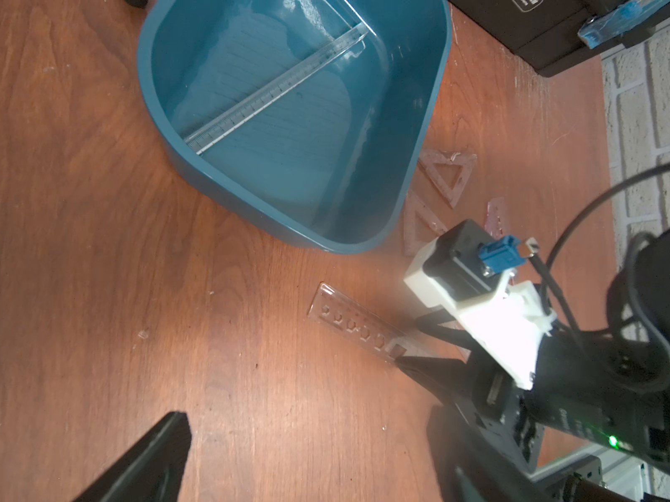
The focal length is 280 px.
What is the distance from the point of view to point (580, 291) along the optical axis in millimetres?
488

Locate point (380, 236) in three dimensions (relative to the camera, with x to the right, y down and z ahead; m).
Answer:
(0.028, -0.009, 0.183)

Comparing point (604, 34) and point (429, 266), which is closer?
point (429, 266)

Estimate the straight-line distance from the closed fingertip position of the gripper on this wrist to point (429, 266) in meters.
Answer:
0.122

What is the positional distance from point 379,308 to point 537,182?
13.64 inches

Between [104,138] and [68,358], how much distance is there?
4.78 inches

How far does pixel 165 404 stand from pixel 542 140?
57.4cm

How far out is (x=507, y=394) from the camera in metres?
0.186

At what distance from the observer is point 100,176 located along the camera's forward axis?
0.518ft

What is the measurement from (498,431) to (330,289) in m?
0.142

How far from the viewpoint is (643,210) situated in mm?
595

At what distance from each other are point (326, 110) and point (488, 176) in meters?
0.242

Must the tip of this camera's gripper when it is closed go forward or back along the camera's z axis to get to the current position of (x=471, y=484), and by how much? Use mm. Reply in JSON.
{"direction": "back", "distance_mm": 20}

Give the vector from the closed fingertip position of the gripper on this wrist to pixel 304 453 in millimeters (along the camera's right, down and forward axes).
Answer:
(-16, 94, 118)

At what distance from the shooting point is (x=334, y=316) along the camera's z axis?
23.7cm

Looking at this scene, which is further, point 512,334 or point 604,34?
point 604,34

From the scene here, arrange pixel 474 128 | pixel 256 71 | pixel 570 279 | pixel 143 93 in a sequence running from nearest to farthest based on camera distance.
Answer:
pixel 143 93
pixel 256 71
pixel 474 128
pixel 570 279

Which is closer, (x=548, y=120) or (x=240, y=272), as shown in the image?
(x=240, y=272)

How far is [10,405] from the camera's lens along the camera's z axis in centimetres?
12.9

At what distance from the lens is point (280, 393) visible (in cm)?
20.6

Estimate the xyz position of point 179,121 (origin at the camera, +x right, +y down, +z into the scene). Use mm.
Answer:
(-104, -80, 180)

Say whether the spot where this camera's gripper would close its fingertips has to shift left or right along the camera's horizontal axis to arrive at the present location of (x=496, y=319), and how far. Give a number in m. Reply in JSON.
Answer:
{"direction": "right", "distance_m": 0.104}

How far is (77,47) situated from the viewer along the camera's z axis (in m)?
0.157

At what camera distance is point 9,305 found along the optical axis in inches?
5.19

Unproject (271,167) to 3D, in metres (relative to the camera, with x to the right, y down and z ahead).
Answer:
(-0.050, -0.059, 0.213)

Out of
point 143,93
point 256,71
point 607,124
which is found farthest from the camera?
point 607,124

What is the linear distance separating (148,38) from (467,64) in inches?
14.95
